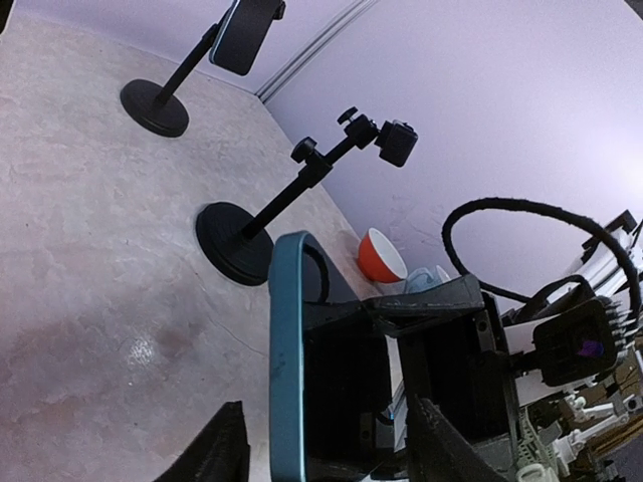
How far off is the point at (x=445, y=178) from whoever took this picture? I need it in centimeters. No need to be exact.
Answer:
76
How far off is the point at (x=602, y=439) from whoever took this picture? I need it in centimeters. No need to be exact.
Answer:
264
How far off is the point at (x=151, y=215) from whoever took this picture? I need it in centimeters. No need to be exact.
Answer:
33
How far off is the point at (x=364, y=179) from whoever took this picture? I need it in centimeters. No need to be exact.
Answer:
84
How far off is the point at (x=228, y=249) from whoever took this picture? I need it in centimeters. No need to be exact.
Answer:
37
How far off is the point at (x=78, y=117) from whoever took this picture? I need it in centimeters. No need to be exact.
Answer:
31
